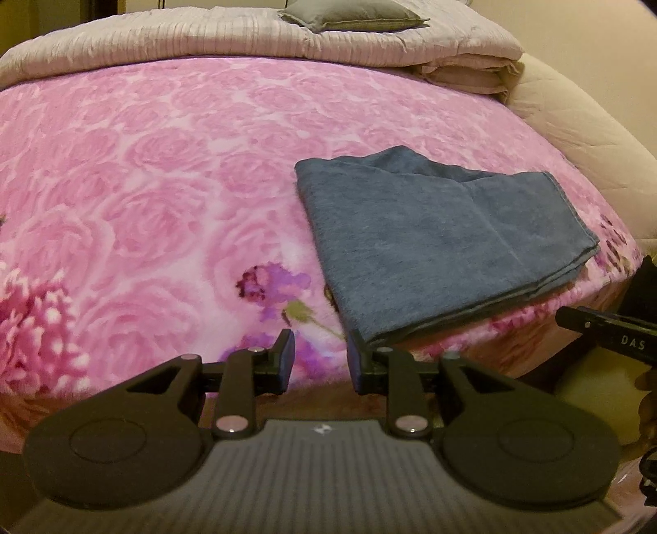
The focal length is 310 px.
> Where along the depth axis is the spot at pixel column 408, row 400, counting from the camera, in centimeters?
around 7.0 centimeters
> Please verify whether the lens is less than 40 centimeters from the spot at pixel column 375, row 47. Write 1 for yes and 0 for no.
0
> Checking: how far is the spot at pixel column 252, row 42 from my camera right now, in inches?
around 26.2 inches
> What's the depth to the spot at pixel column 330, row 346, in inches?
around 9.5 inches
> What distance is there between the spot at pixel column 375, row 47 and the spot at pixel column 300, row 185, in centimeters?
around 72.8 centimeters
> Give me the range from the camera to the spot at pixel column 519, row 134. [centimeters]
around 80.3 centimeters
